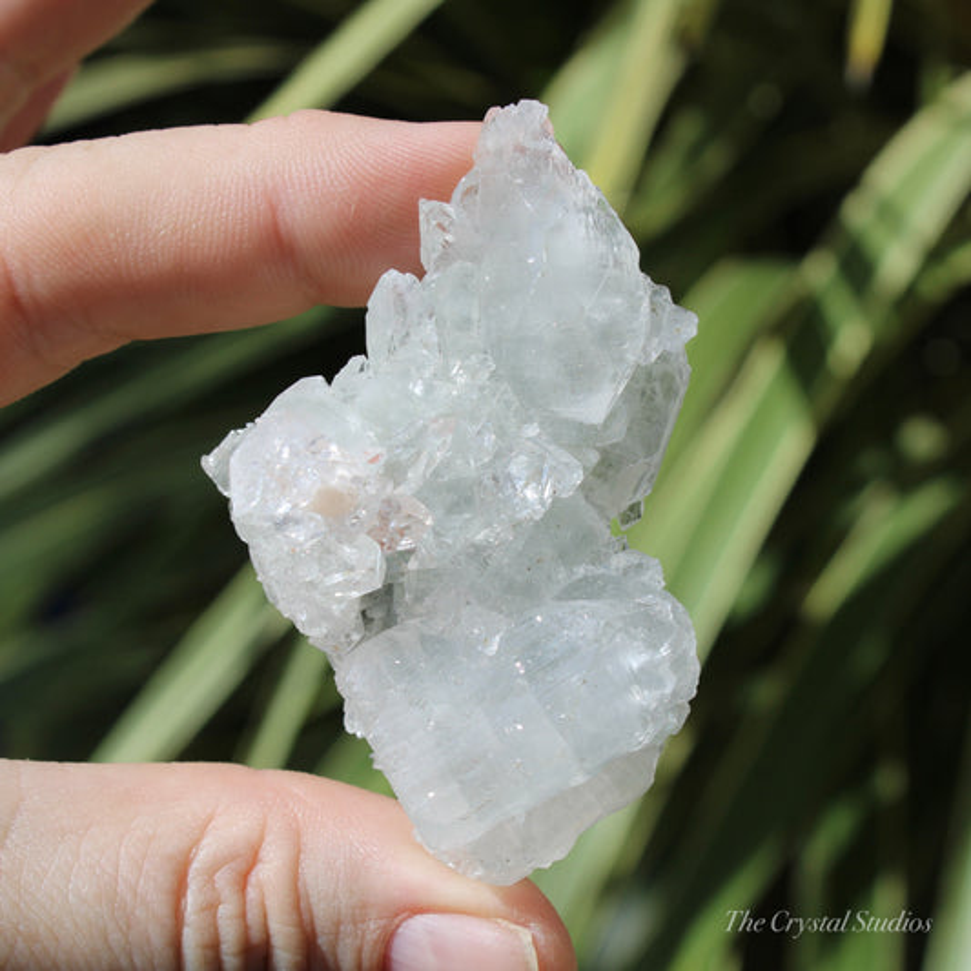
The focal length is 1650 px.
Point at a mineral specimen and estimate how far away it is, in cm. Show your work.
Location: (489, 512)
Edge pixels: (483, 879), (494, 113)
Apparent span = √((494 − 483)² + (879 − 113)²) = 766 px
Actual span ≈ 6.4 cm
Distance = focal length × actual span / apparent span = 1650 × 6.4 / 766 = 13.8 cm
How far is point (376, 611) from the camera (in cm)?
14.2
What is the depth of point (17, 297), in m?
0.167
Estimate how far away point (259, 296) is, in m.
0.178
